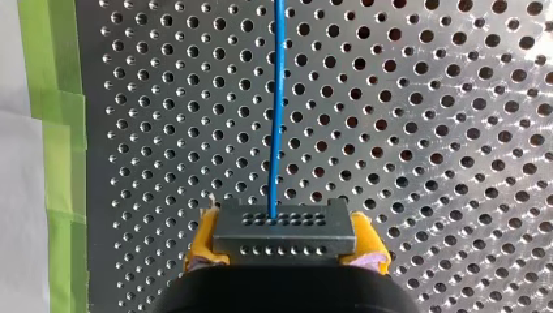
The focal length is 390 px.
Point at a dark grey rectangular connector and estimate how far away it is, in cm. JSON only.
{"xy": [309, 235], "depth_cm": 11.0}
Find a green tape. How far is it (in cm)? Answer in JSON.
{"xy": [47, 16], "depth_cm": 30.2}
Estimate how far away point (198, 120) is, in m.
0.302
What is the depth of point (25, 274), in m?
0.387
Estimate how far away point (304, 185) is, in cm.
30.3
